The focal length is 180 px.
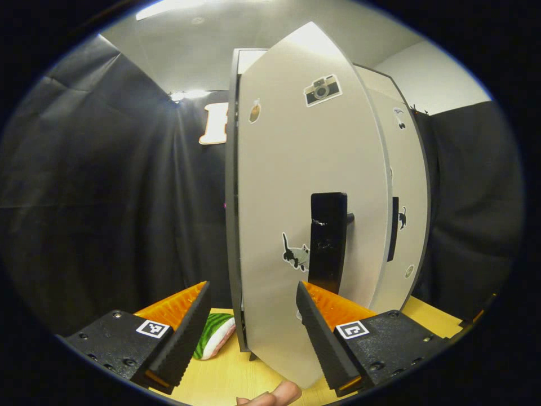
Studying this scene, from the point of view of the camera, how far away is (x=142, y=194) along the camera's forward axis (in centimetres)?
56.8

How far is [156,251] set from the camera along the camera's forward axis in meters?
0.645

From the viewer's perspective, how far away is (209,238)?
82.8 centimetres

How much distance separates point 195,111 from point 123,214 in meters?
0.675

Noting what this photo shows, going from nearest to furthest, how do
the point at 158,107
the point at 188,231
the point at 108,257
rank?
the point at 108,257 < the point at 158,107 < the point at 188,231

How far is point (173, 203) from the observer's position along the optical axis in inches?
29.46

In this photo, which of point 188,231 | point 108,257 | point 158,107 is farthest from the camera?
point 188,231

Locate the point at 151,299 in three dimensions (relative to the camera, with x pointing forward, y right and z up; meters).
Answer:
(0.543, -0.504, -0.475)

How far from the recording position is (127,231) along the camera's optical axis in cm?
47.4

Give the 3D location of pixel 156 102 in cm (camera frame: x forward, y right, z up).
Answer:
(54.3, -47.7, 49.6)

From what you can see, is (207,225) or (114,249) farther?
(207,225)

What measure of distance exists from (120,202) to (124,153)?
0.616 ft

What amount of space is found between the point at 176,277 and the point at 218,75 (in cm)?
126.3

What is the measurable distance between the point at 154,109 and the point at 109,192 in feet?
1.456

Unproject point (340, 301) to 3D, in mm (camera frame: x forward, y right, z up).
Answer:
(98, 49, -75)

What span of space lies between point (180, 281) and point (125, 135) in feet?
2.617

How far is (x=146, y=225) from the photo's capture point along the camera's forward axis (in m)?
0.591

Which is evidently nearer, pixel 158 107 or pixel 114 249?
pixel 114 249

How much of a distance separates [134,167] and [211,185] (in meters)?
0.379

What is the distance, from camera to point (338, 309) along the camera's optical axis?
0.289ft

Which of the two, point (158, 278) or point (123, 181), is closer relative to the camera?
point (123, 181)

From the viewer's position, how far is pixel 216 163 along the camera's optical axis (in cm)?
81.3

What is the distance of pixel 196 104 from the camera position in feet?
2.525
